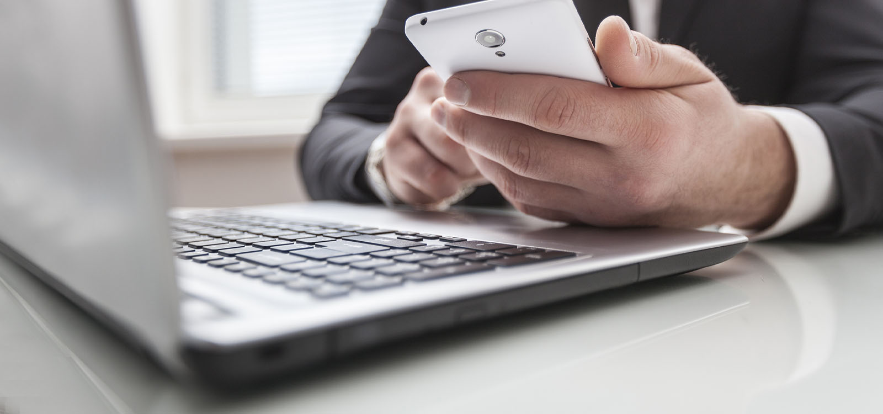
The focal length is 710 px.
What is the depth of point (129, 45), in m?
0.245
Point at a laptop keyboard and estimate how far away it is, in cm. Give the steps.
Position in the image: (340, 253)
Opposite edges: (174, 245), (569, 256)
Apparent size = √((569 − 174)² + (256 − 245)²) = 395 px
Actual size ≈ 22.0 cm
Depth = focal length × actual size / apparent size = 710 × 22.0 / 395 = 39.5 cm
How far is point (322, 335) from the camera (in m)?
0.277
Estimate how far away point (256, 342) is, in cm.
26.4
